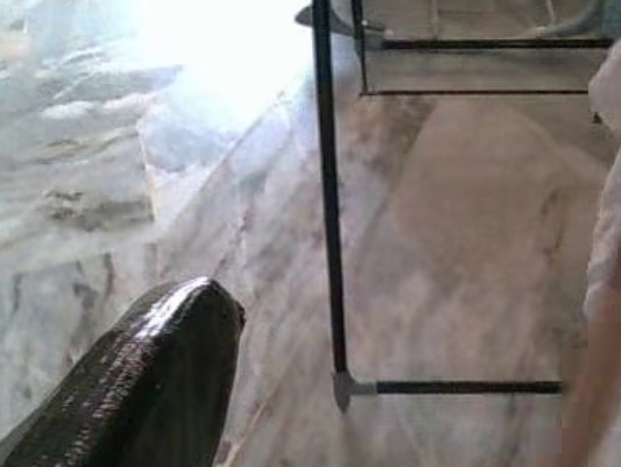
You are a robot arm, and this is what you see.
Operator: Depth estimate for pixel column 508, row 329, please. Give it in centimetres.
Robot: Estimated at 93 cm.
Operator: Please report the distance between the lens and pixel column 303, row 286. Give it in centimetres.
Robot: Somewhere near 102 cm.
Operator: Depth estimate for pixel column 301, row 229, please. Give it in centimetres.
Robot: Around 110 cm.
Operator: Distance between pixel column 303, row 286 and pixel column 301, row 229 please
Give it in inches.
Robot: About 5 in, straight-line.
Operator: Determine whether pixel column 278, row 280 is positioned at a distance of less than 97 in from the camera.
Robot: Yes.
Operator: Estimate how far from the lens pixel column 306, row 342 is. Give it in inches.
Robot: The depth is 38 in.
